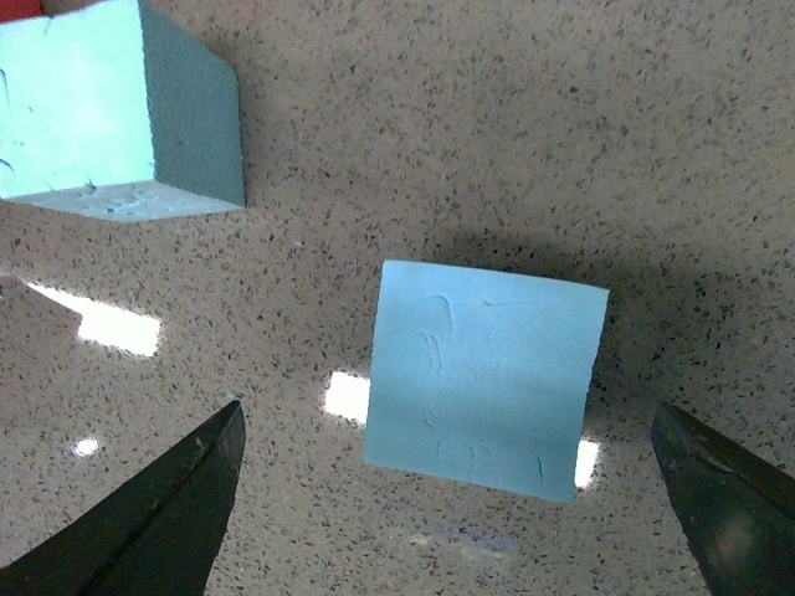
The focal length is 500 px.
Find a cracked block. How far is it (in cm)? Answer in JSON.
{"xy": [485, 354], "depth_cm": 12.1}
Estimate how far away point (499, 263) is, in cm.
17.6
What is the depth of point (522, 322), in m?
0.119
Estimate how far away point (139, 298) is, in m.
0.210
